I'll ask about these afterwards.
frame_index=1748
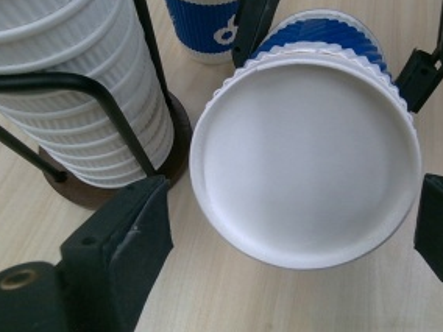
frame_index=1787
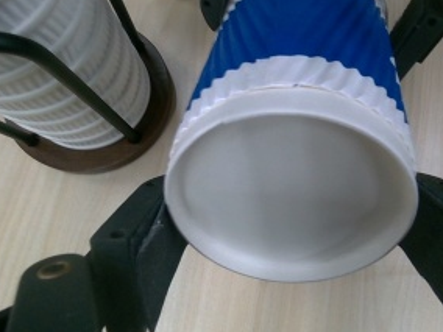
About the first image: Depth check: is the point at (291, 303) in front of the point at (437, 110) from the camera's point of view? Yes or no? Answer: yes
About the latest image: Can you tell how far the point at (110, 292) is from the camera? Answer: Around 70 mm.
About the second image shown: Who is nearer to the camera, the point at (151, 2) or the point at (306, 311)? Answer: I'd say the point at (306, 311).
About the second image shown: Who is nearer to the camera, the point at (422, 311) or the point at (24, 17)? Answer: Pretty sure it's the point at (24, 17).
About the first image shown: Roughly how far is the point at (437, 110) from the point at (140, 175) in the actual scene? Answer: It's about 253 mm.
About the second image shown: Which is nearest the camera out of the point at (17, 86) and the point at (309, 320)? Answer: The nearer one is the point at (17, 86).
